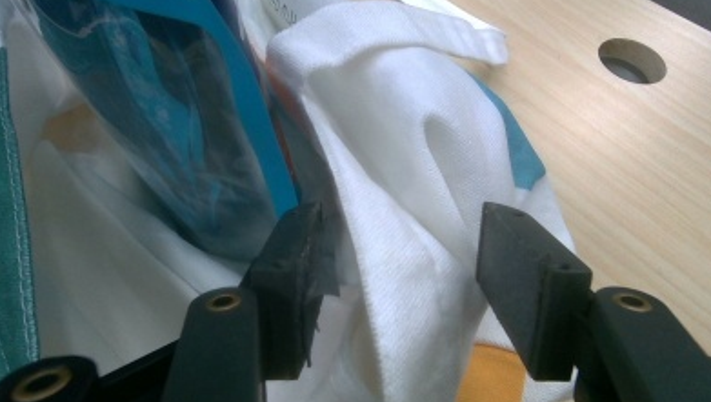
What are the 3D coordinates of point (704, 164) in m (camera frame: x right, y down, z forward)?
(0.229, -0.024, 0.252)

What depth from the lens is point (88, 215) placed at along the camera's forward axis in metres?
0.209

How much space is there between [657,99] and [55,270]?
0.394 meters

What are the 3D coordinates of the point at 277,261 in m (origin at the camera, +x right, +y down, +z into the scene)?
(-0.015, 0.012, 0.078)

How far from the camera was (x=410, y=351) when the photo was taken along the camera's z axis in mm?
91

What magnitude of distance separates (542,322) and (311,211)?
6.1 cm

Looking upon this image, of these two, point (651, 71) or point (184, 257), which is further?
point (651, 71)

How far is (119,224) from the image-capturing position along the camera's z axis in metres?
0.204

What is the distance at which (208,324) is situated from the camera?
63 mm

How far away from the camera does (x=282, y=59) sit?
12.5 cm

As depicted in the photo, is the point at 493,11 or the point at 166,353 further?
the point at 493,11

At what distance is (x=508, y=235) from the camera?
88 mm

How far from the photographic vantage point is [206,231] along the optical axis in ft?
0.621

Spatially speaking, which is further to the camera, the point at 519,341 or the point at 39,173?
the point at 39,173

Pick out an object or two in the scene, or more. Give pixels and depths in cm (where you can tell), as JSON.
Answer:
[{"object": "snack pack", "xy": [162, 115]}, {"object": "white bag cloth", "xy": [408, 170], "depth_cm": 12.2}]

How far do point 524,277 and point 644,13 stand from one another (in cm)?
36.6

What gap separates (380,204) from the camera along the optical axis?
106 mm

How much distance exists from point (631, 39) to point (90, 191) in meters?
0.395
